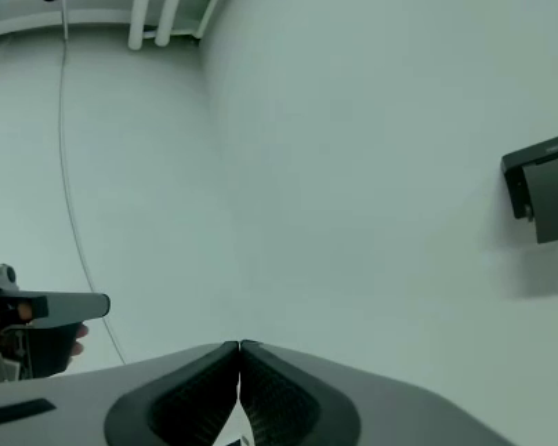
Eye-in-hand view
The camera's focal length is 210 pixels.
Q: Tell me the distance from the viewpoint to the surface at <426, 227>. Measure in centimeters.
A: 40.9 cm, roughly.
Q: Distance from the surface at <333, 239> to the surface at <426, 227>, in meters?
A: Just about 0.256 m.
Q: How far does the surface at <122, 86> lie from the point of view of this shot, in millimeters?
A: Estimated at 875 mm.
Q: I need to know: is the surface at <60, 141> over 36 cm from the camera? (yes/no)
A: yes
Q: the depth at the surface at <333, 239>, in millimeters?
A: It's about 610 mm away.
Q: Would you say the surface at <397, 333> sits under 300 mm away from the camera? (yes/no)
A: no
